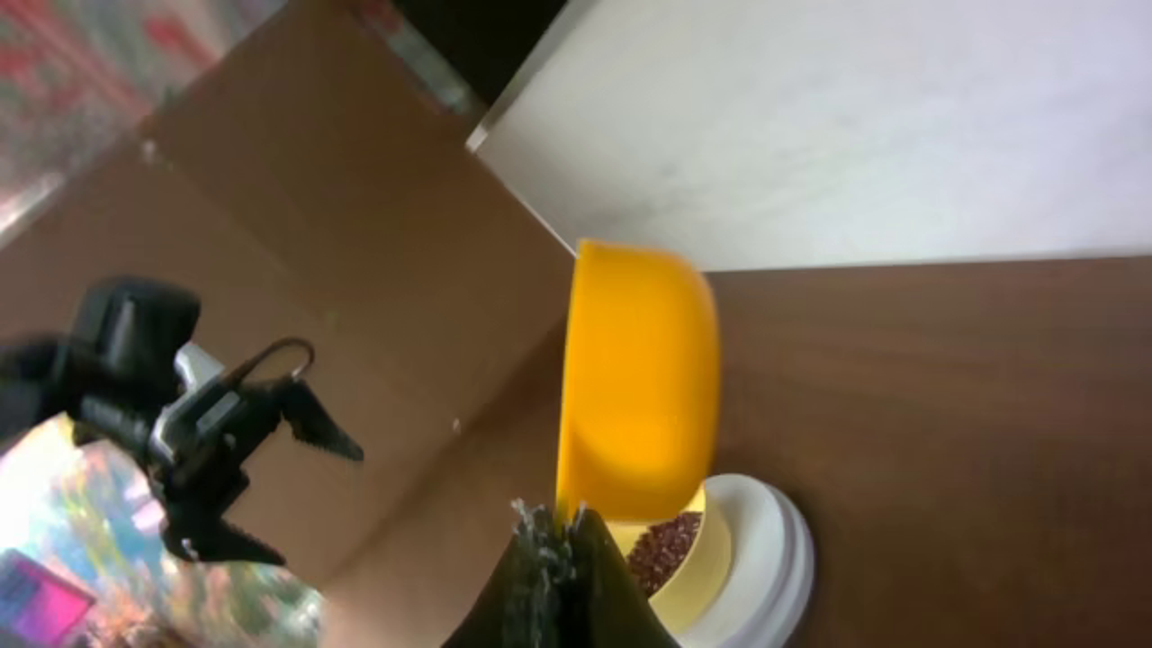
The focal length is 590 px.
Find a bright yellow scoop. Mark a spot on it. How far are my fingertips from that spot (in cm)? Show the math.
Where the fingertips would meet: pixel (569, 537), depth ≈ 9.5 cm
Bright yellow scoop: pixel (641, 357), depth ≈ 11.3 cm
Ahead = object depth − fingertip depth = 11.3 − 9.5 = 1.8 cm
Right of the fingertips ≈ 1.4 cm
Down from the fingertips ≈ -2.8 cm
Total distance = √(ahead² + right² + down²) = √(1.8² + 1.4² + (-2.8)²) = 3.6 cm
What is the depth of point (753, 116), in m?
0.532
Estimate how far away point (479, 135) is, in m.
1.081
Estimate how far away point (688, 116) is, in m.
0.597
